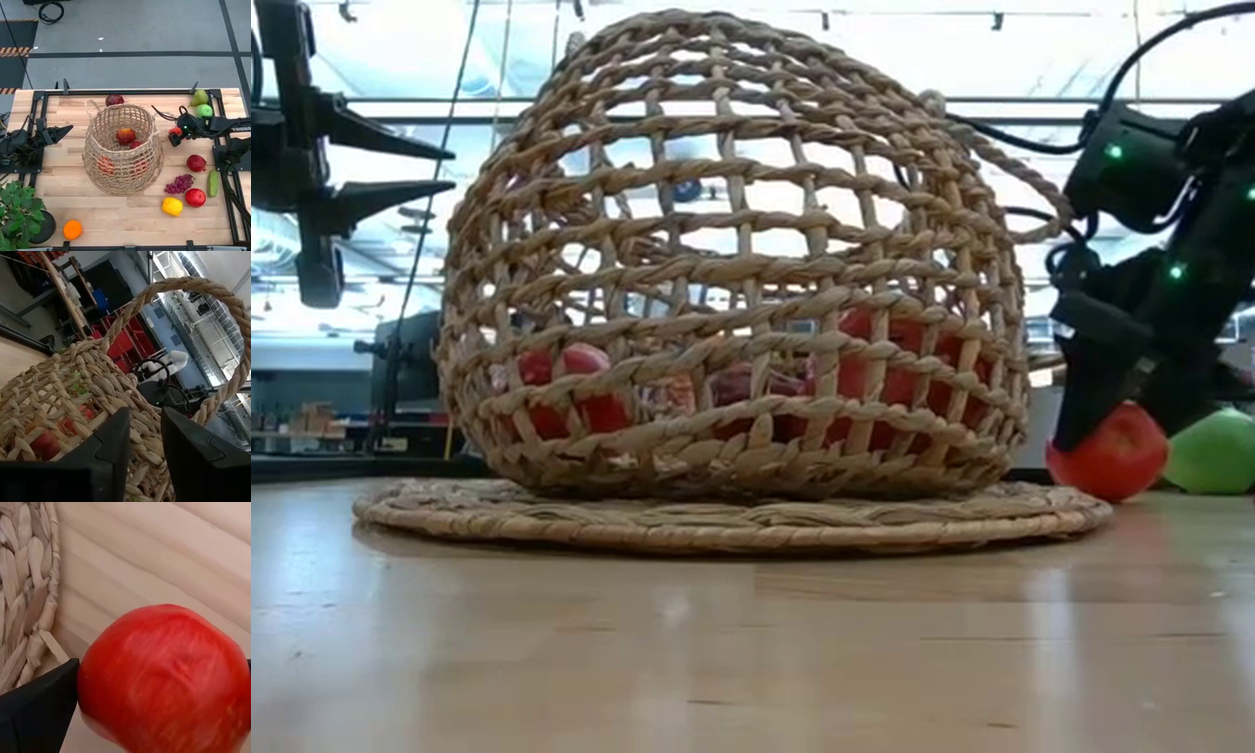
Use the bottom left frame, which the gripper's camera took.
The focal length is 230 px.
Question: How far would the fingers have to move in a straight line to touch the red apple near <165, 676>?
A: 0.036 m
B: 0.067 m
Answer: A: 0.036 m

